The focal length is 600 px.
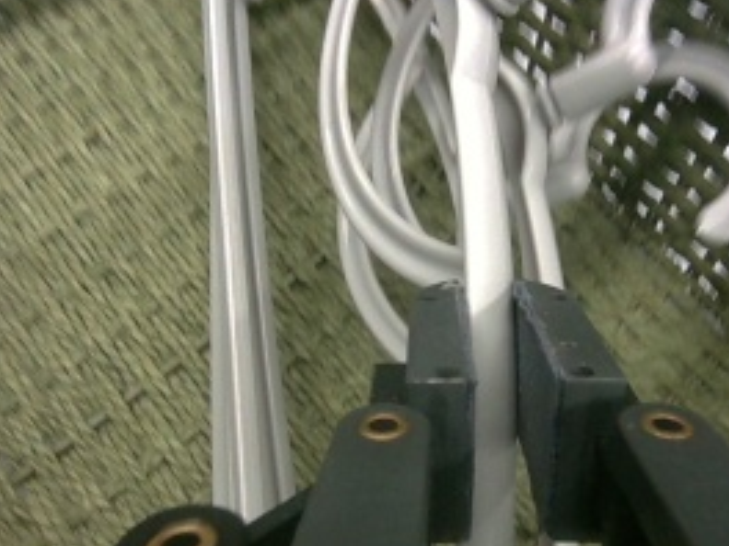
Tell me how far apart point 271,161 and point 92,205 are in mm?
68

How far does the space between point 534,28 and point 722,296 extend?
12.1 cm

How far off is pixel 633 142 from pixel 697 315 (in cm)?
7.1

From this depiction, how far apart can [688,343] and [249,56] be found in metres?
0.202

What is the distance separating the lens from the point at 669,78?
0.166 metres

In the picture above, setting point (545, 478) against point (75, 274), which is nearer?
point (545, 478)

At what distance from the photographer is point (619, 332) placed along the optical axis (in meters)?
0.214

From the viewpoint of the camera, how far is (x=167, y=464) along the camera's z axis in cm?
20.1

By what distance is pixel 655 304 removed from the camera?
0.714 ft

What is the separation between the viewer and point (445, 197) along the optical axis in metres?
0.237

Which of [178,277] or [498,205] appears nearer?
[498,205]

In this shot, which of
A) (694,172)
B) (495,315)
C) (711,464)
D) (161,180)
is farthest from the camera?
(161,180)

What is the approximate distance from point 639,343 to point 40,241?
22.3 centimetres

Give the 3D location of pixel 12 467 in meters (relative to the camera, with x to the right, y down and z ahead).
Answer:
(-0.111, 0.062, 0.203)

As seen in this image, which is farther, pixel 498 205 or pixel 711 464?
pixel 498 205

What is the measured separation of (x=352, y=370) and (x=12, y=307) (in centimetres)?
12.0

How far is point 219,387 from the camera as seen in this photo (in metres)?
0.204

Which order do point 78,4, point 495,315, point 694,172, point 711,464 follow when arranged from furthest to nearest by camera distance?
point 78,4 → point 694,172 → point 495,315 → point 711,464

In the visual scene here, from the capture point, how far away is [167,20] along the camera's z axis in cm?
27.3

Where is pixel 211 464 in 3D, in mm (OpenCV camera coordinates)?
(-49, 63, 201)

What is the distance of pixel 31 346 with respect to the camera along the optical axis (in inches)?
8.59

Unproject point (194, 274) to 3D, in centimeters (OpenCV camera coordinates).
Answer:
(-6.0, 0.1, 22.6)

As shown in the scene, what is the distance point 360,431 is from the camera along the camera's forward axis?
6.8 centimetres
